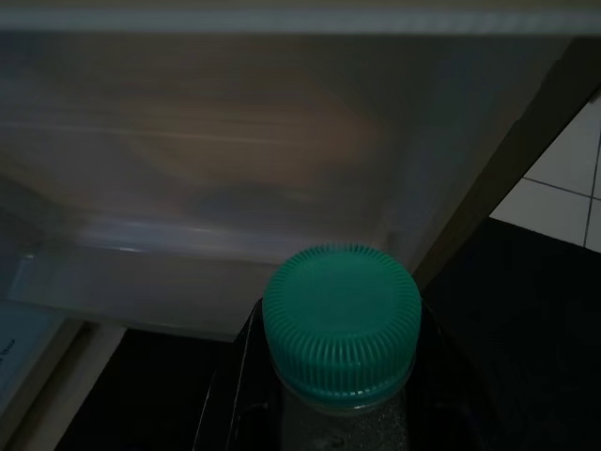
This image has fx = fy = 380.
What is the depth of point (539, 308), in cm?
46.7
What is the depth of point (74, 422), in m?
0.430
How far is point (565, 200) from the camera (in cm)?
52.7
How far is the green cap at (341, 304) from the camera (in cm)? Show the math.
Real span ≈ 3.3 cm
Edges: (341, 244), (341, 406)
Apparent span = 406 − 244 = 162 px
Distance = focal length × real span / apparent span = 380 × 3.3 / 162 = 7.7 cm
